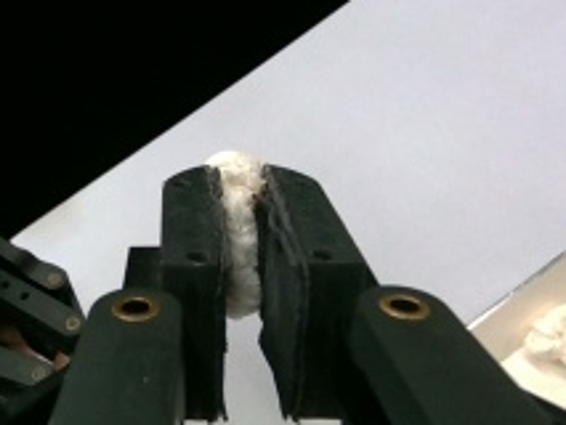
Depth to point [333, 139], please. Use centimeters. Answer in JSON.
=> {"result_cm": 37.2}
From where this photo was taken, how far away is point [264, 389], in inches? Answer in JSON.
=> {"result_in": 10.3}
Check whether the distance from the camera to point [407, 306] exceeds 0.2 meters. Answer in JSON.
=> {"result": false}
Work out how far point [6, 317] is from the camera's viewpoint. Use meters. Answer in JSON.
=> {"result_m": 0.213}
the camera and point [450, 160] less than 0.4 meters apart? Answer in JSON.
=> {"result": true}
